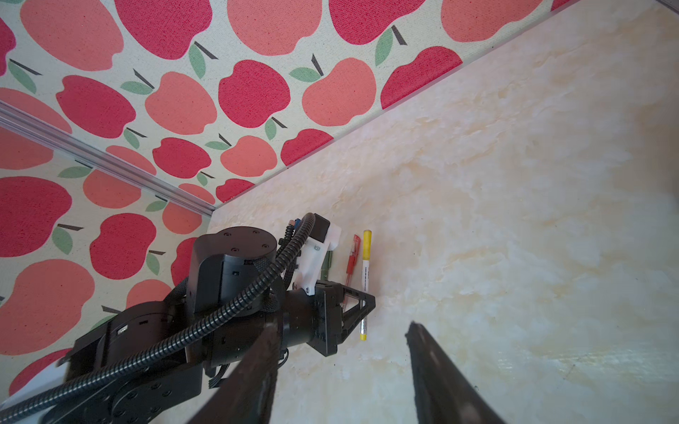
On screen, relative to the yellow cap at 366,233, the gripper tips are lower.
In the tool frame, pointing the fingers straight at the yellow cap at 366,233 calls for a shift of 4.2 cm to the right and 12.7 cm down.
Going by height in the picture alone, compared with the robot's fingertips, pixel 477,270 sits higher.
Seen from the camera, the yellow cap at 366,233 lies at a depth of 38.2 cm.
